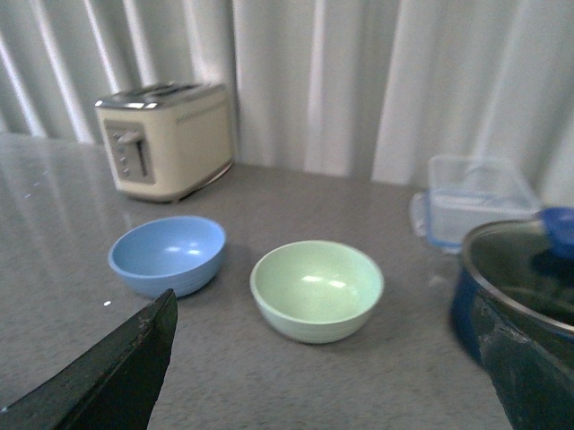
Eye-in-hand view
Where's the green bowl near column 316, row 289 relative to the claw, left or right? right
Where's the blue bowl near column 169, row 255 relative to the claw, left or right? left
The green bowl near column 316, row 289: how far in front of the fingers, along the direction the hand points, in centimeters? 25.0 cm
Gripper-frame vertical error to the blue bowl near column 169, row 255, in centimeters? 21.6 cm down
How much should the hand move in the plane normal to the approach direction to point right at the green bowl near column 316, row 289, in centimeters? 2.5 cm right and 21.5 cm down
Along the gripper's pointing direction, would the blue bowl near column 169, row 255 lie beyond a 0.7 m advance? no
